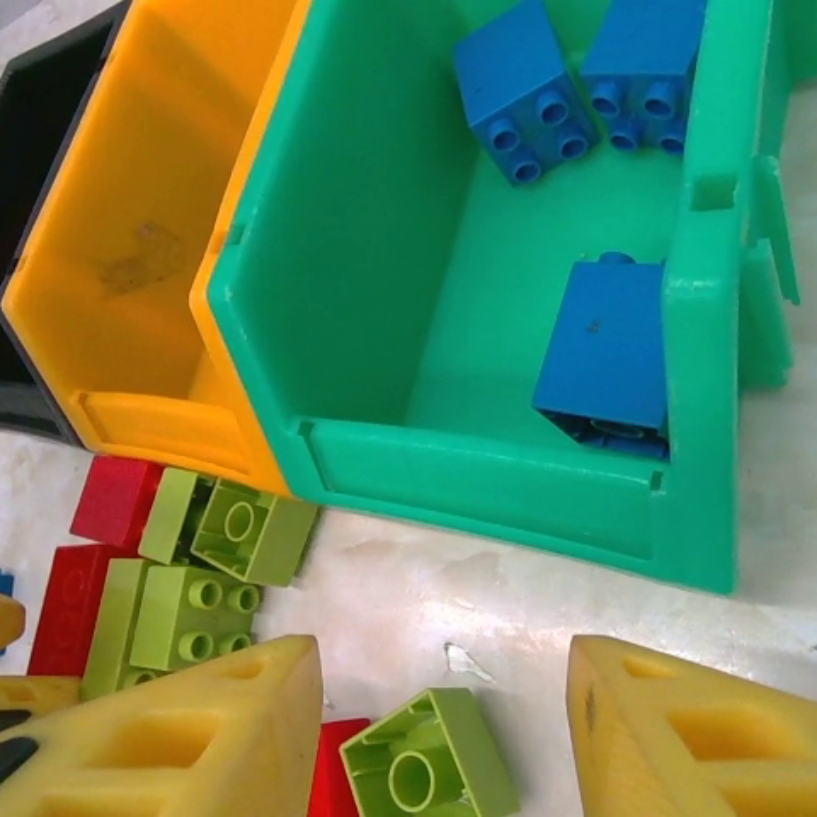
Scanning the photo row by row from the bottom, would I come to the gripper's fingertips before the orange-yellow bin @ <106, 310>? Yes
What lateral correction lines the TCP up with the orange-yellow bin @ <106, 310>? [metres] Left by 0.129 metres
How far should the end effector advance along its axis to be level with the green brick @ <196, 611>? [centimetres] 9.7 centimetres
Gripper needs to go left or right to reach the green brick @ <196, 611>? Left
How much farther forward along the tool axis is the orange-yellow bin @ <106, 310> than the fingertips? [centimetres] 18.1 centimetres
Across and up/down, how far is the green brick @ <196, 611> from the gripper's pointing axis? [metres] Left by 0.079 metres, down by 0.078 metres
